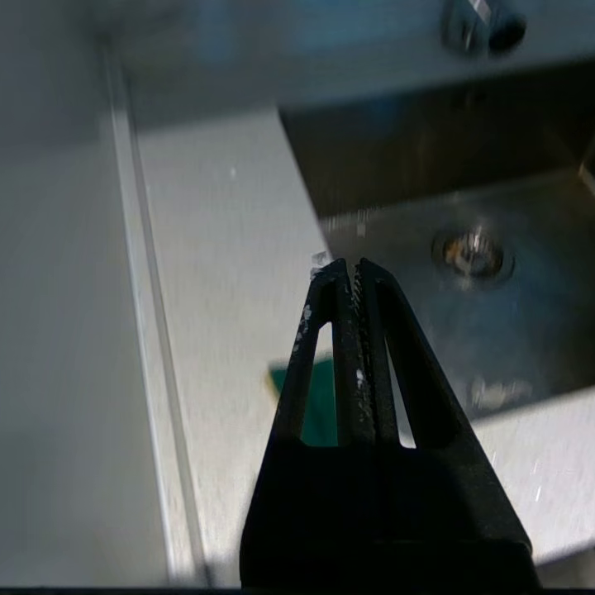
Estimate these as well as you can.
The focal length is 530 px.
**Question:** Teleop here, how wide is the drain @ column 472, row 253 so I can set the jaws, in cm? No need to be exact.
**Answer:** 12

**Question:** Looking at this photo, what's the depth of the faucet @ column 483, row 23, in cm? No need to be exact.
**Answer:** 58

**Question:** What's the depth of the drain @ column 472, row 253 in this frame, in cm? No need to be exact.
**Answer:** 77

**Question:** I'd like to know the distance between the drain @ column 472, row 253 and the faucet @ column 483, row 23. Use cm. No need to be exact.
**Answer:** 31

